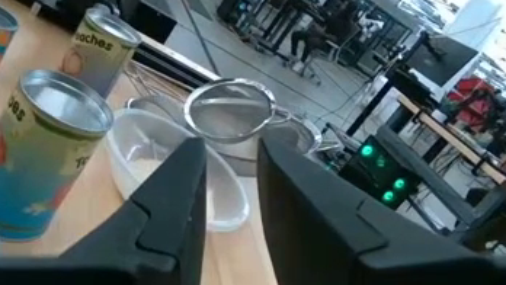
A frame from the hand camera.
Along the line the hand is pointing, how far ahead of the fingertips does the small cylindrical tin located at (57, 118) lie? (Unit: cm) 15.3
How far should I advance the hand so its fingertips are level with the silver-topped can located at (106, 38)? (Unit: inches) 14.9
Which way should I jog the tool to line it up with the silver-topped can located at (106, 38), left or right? left
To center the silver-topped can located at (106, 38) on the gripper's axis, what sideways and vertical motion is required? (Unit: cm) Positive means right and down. [-9.8, 7.0]
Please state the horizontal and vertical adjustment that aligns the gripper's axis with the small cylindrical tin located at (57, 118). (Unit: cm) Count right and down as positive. [-8.8, 5.8]
